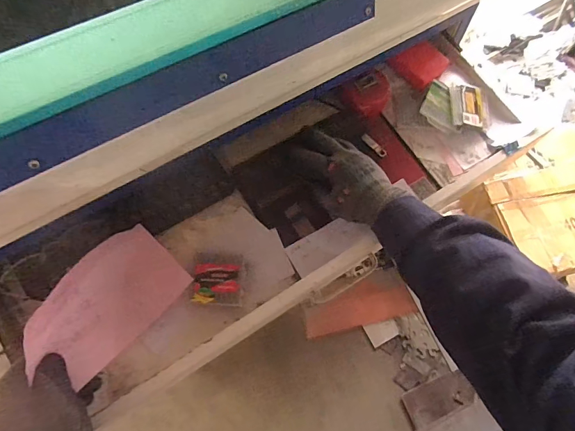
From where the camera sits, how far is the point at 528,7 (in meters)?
1.921

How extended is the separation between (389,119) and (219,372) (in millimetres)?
1142

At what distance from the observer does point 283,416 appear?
1.374 m

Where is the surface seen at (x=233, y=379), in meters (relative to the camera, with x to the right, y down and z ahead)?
(-0.188, 0.588, 1.406)

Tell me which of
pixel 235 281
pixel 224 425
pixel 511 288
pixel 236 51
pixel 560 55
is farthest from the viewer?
pixel 560 55

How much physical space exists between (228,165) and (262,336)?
1029mm

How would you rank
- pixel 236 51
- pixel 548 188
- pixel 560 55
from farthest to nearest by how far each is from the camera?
pixel 560 55 > pixel 548 188 > pixel 236 51

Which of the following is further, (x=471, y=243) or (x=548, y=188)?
(x=548, y=188)

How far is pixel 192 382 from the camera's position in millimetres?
1383

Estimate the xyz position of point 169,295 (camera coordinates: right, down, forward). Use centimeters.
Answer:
(-15.1, 10.4, 51.6)

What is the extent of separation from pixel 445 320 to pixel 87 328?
1.275 ft

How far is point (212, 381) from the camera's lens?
1394mm

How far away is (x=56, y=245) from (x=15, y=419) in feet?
0.665

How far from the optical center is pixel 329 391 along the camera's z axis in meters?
1.410

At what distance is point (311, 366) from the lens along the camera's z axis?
4.710 feet

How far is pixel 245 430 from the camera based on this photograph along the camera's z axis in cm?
134.8

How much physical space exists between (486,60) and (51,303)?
2280 mm

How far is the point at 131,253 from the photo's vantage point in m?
0.504

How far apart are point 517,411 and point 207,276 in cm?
36.5

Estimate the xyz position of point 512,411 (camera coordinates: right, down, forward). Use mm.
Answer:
(195, 170, 319)

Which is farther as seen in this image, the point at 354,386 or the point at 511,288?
the point at 354,386

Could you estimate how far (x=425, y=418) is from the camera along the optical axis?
1336 mm

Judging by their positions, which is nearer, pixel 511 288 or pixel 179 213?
pixel 511 288
